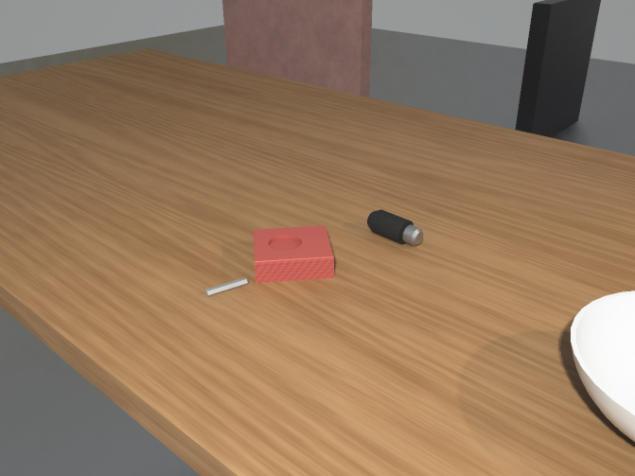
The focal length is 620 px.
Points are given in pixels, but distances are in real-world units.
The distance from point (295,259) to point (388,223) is 10.0 centimeters.
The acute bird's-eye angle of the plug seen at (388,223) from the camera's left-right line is 45 deg.
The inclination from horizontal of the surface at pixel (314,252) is 0 deg.
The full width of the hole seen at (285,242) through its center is 2.7 centimeters.
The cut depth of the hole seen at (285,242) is 0.3 centimeters.
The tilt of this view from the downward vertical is 62 deg.
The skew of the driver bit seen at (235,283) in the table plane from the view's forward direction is 59 deg.
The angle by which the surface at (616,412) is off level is 70 deg.
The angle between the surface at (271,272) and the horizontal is 90 deg.
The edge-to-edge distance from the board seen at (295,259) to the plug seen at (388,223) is 4.3 centimeters.
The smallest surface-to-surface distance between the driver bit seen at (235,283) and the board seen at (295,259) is 0.6 centimeters.
